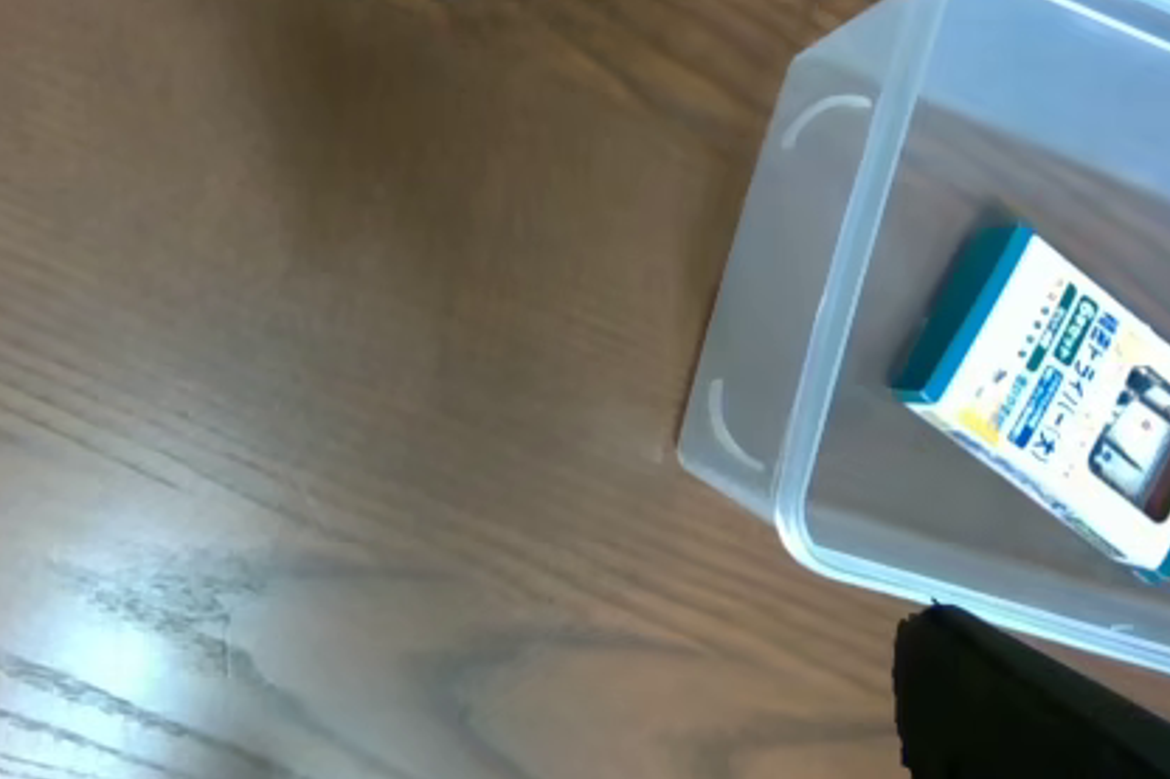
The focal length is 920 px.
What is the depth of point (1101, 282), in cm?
36.9
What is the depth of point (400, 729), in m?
0.32
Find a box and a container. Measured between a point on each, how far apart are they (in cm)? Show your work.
Box: at (1042, 375), depth ≈ 33.5 cm
Container: at (1042, 94), depth ≈ 33.0 cm
Difference in the image plane ≈ 10.3 cm
Depth difference = 33.5 - 33.0 = 0.5 cm
Total distance = sqrt(difference in the image plane^2 + depth difference^2) = sqrt(10.3^2 + 0.5^2) = 10.3 cm
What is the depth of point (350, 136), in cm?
30.8
